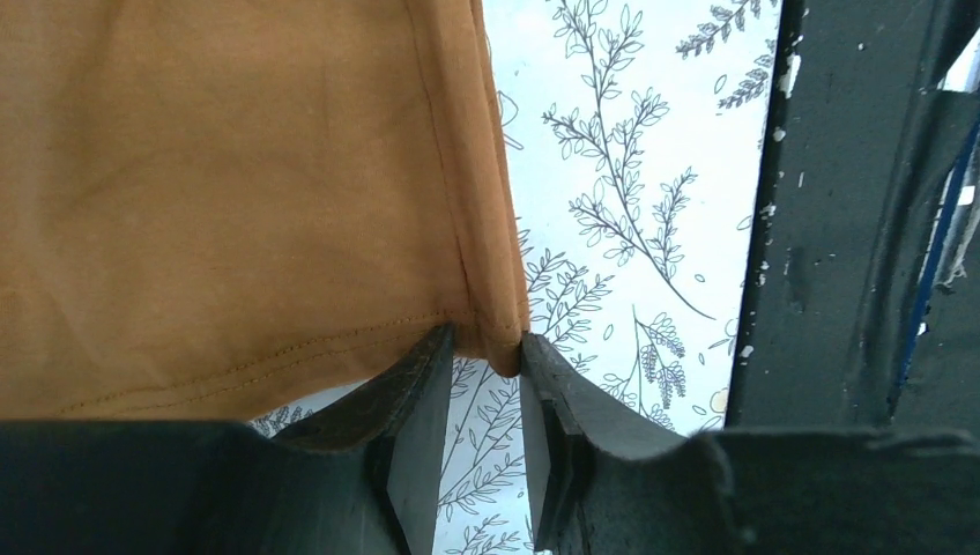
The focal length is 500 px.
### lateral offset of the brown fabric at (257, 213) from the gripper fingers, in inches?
left by 2.4 inches

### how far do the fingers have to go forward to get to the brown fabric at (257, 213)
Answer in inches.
0.7 inches

